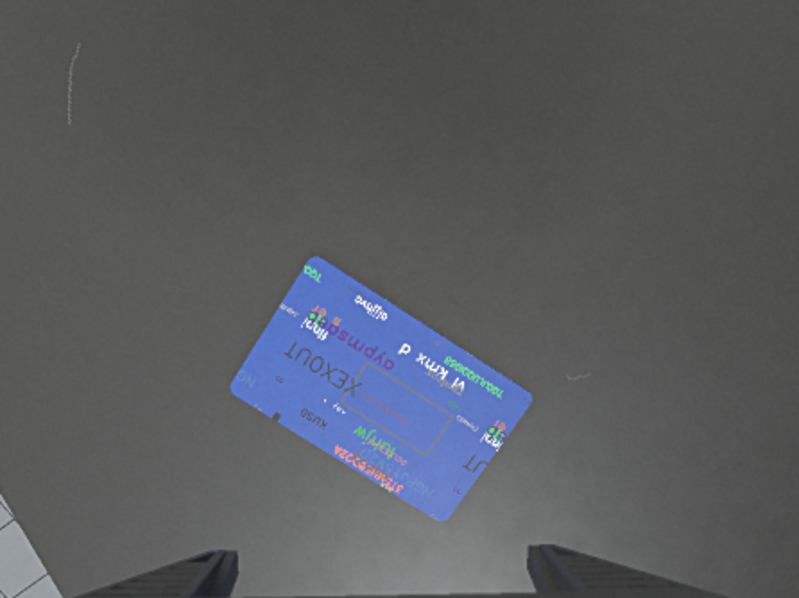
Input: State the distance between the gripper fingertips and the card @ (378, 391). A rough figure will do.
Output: Approximately 88 mm.
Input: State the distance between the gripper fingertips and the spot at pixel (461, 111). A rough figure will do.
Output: Approximately 135 mm.
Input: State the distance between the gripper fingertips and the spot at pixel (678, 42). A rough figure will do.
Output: Approximately 172 mm.
